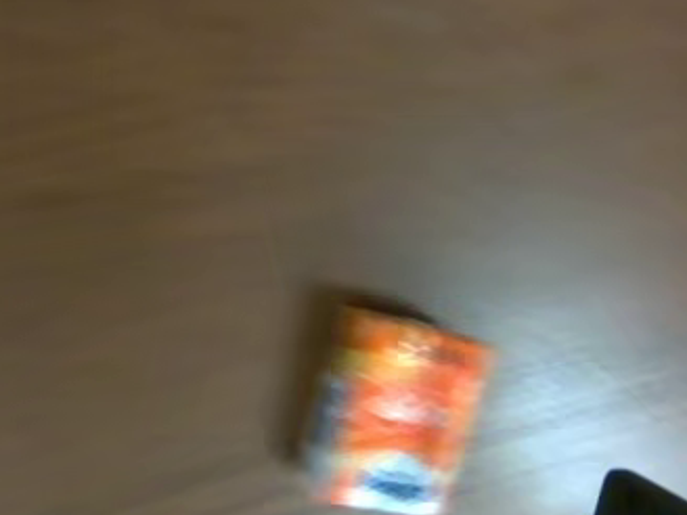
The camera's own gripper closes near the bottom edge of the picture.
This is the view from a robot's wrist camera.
Prompt: How far in front of the end effector tip, along its axis, is the small orange Kleenex pack? Measure in cm. Just the number.
Response: 14.2

Prompt: Which side would I find the small orange Kleenex pack on relative to my fingers, left or right?
Response: right

